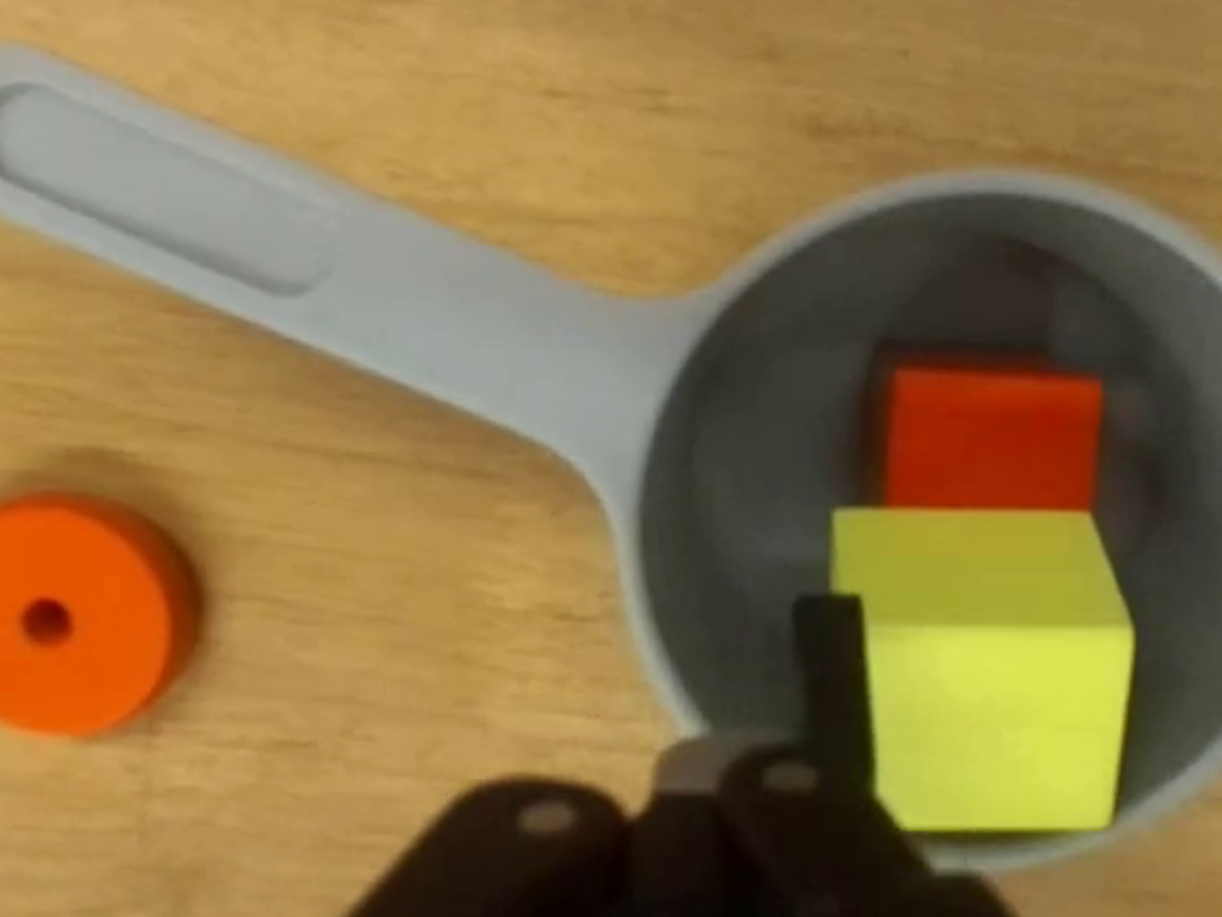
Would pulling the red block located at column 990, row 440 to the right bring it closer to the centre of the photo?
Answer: no
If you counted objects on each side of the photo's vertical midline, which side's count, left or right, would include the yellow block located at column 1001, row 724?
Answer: right
